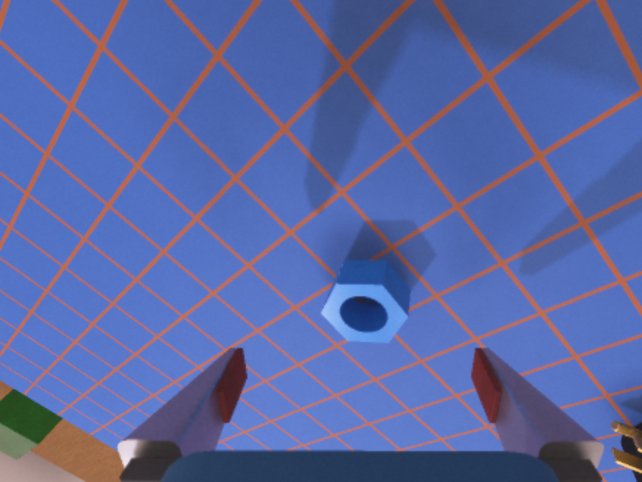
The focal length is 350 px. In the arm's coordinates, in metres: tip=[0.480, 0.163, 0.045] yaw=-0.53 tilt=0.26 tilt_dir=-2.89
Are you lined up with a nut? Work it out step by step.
Nut: pixel (367, 316)
Where the gripper would land: (371, 302)
Offset right in the image ~ -0.001 m
Offset up in the image ~ -0.002 m
Image right, in the arm's axes = (cos(yaw), sin(yaw)) = (cos(-0.53), sin(-0.53)) = (0.863, -0.506)
Image up, in the arm's axes = (-sin(yaw), cos(yaw)) = (0.506, 0.863)
Move = offset right * image right + offset up * image up = -0.001 * (0.863, -0.506) + (-0.002) * (0.506, 0.863) = (-0.002, -0.001) m
Goal = tip + move = (0.480, 0.163) + (-0.002, -0.001) = (0.478, 0.162) m
Length of the move = sqrt((-0.002)**2 + (-0.001)**2) = 0.002 m
Lined up (within 0.02 m)? 0.002 < 0.02, so yes
